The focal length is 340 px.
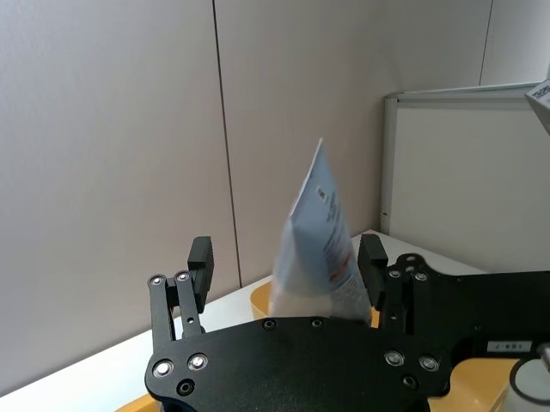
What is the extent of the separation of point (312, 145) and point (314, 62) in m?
0.169

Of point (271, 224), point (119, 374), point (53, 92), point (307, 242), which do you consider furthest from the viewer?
point (271, 224)

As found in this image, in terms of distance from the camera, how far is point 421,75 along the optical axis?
0.922m

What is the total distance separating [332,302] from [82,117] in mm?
424

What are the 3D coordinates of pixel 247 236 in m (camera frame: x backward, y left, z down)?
(-0.695, 0.055, 0.060)

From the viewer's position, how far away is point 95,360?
53.5 centimetres

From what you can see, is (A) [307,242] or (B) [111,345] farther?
(B) [111,345]

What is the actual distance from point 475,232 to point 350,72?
46.8cm

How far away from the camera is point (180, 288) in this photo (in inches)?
6.26

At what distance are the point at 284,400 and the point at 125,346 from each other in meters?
0.557

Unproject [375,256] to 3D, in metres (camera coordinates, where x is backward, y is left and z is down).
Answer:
(-0.170, -0.051, 0.025)

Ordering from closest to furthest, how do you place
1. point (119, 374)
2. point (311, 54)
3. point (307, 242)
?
1. point (307, 242)
2. point (119, 374)
3. point (311, 54)

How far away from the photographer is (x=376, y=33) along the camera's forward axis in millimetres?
760

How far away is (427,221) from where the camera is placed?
86.8cm

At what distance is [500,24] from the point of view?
1.038 m

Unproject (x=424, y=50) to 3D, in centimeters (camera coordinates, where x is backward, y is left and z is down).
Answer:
(-89.4, -40.0, -41.9)

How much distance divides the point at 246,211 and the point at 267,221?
69mm

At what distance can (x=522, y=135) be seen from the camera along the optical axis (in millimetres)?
659

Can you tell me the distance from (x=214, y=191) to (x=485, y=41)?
1.034m

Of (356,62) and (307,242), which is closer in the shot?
(307,242)

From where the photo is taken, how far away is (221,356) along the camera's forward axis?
0.117m

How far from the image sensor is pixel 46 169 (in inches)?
16.58

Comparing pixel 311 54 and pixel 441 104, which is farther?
pixel 441 104
